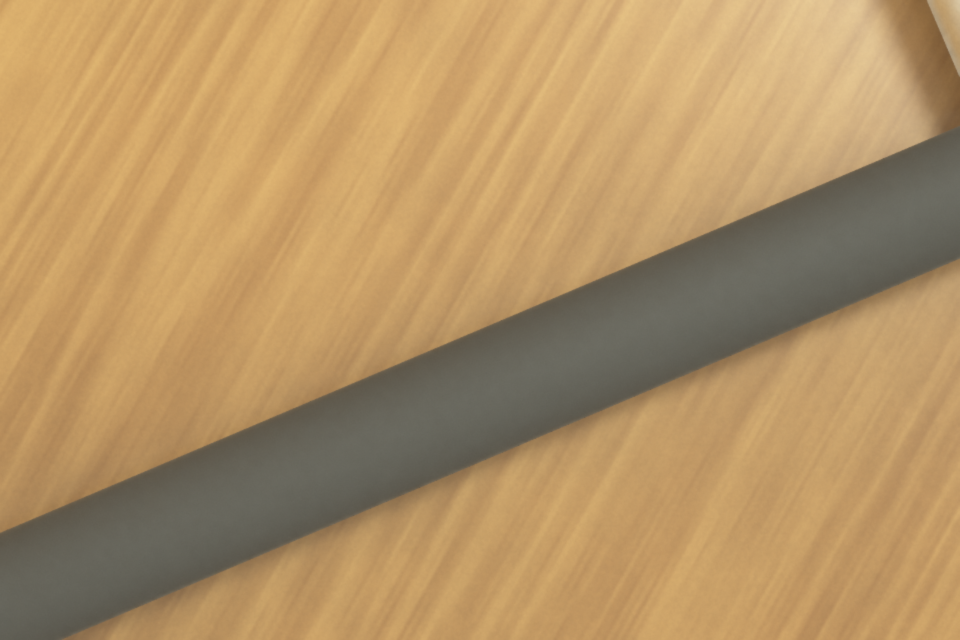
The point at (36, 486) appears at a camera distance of 514 mm.
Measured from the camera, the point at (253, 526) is 490 mm away.
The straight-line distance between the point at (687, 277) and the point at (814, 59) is 60 mm.
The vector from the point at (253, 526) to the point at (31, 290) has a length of 72 mm.
